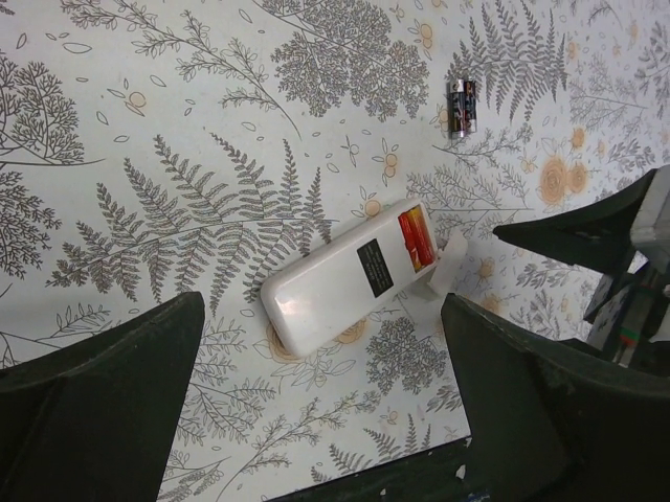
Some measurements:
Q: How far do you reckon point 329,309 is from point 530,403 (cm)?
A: Roughly 17.1cm.
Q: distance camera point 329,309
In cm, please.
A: Roughly 25.3cm.
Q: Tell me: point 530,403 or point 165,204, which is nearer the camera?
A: Point 530,403.
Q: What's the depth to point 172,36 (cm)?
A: Roughly 20.8cm.
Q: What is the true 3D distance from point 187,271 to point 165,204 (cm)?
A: Roughly 3.8cm.
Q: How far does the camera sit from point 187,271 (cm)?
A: Roughly 22.6cm.
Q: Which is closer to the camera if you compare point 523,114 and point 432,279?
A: Point 432,279.
